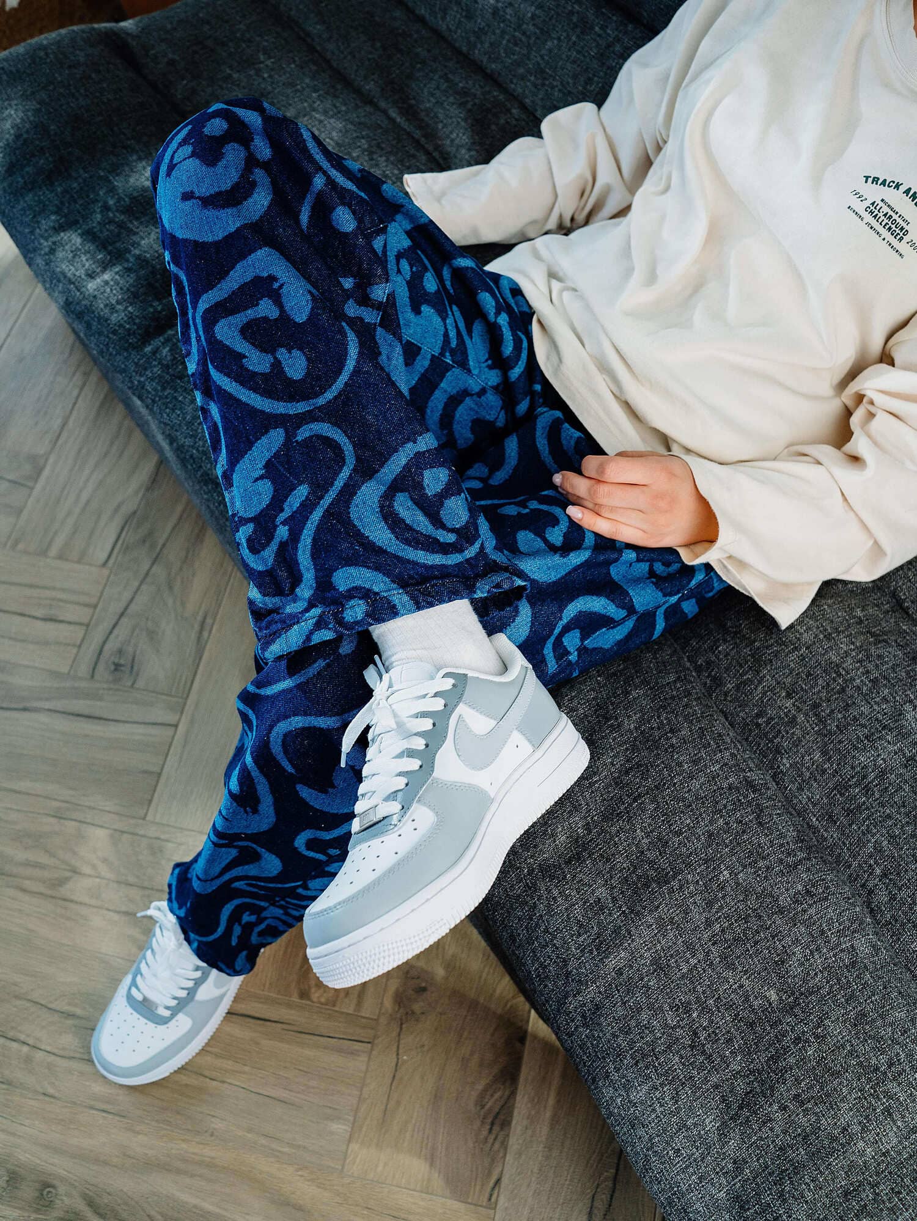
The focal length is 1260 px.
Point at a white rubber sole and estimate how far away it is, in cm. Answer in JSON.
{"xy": [463, 873], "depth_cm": 84.7}
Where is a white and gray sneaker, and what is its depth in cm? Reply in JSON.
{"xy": [438, 806], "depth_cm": 85.7}
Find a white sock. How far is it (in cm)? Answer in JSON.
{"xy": [439, 640], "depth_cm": 88.3}
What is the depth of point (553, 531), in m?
0.94
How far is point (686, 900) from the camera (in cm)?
92.8
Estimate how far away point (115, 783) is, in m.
1.28
